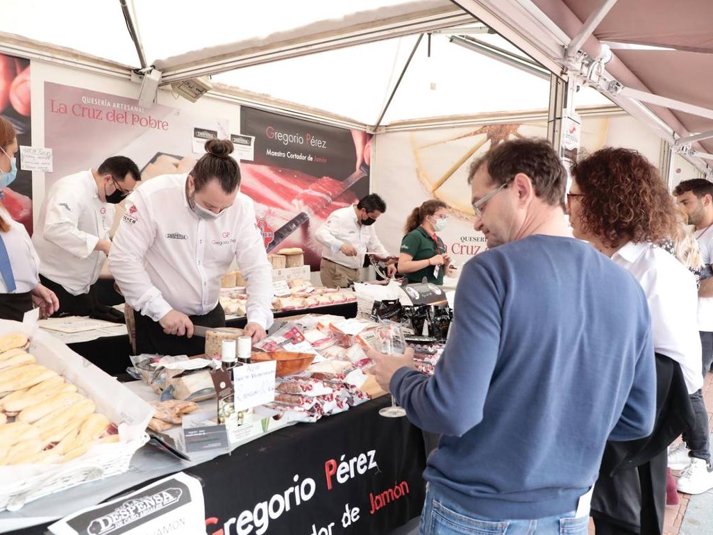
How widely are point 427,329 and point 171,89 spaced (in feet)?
11.6

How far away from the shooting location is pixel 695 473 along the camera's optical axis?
10.6 ft

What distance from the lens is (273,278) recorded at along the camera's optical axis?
16.3 feet

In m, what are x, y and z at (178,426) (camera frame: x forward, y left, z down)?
(1.46, 0.51, 0.45)

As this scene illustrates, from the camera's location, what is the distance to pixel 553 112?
10.4 feet

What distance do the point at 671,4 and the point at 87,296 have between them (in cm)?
414

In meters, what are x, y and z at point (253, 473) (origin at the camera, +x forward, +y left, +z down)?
(1.40, 0.28, 0.56)

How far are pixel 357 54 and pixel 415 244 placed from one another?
111 inches

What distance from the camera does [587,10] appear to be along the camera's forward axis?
265 cm

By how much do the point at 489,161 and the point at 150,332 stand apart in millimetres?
1938

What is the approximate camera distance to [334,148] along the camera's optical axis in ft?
22.3

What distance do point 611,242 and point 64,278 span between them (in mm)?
3678

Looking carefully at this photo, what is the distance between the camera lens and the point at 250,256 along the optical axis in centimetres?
265

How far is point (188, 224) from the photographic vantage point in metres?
2.42

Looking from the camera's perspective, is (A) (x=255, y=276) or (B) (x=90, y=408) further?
(A) (x=255, y=276)

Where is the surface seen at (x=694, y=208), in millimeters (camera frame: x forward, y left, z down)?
(3811, -2384, -419)

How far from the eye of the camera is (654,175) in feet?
6.17

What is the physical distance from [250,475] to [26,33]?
3.95 metres

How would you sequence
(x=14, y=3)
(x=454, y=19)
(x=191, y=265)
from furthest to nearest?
1. (x=14, y=3)
2. (x=454, y=19)
3. (x=191, y=265)

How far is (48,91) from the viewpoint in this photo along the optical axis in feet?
13.1

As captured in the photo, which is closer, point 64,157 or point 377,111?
point 64,157

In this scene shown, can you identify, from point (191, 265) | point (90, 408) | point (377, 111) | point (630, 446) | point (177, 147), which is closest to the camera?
point (90, 408)

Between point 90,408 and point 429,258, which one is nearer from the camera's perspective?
point 90,408
